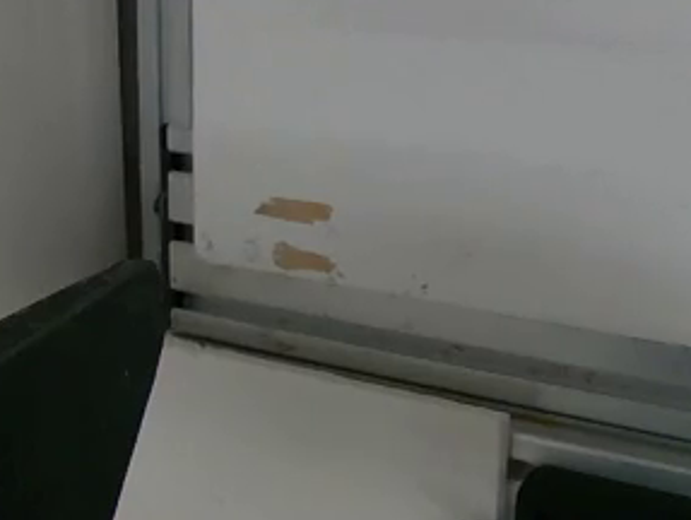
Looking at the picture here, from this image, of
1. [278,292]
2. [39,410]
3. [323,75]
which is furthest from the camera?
[278,292]

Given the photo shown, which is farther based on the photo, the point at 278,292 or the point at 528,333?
the point at 278,292

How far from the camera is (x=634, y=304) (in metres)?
0.297

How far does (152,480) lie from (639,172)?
0.243 m

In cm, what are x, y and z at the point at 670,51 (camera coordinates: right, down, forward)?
(9.8, -6.3, 27.1)

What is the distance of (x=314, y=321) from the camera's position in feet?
1.188

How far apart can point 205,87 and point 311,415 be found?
12.9cm

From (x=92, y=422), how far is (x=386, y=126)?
208 mm

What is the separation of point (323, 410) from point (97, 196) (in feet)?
0.526

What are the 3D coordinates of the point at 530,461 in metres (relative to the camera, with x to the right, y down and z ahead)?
(0.065, 0.070, 0.331)

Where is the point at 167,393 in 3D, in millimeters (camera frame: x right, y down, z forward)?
(-70, 53, 397)

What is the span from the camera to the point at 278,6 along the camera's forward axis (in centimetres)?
33.3

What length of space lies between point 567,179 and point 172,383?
186 millimetres

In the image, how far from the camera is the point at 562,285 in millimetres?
308

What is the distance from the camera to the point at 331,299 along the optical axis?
0.356 m

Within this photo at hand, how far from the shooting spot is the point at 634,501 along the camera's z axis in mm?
314

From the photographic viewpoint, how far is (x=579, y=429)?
1.051ft

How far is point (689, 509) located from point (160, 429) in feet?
0.696

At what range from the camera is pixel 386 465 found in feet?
1.163

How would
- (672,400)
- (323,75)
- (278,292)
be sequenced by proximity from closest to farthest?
(672,400), (323,75), (278,292)

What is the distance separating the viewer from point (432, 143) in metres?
0.317

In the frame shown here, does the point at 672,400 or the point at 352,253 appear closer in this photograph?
the point at 672,400
